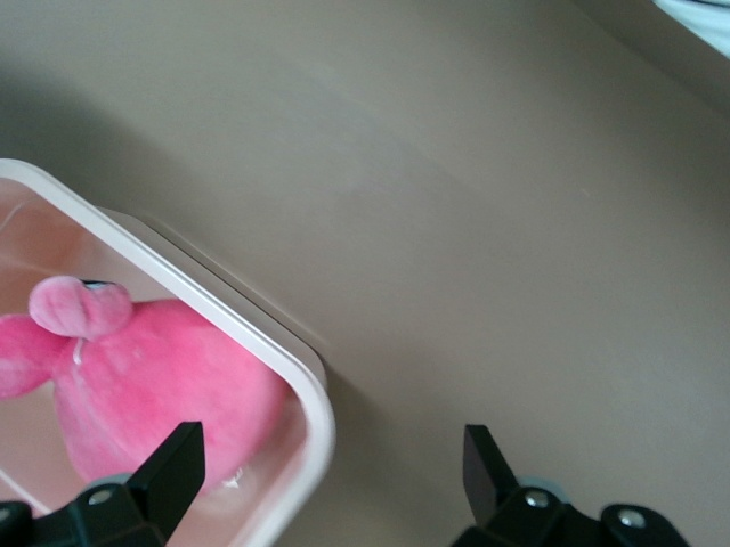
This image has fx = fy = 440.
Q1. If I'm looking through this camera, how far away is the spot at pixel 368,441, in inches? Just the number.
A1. 16.6

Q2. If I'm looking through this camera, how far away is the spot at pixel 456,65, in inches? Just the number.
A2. 16.3

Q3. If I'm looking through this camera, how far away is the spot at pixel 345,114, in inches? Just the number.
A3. 16.6

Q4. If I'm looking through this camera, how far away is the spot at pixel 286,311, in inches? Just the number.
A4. 16.8

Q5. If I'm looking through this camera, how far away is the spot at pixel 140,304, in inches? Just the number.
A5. 12.7

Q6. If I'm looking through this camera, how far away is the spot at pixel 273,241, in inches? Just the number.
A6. 16.8

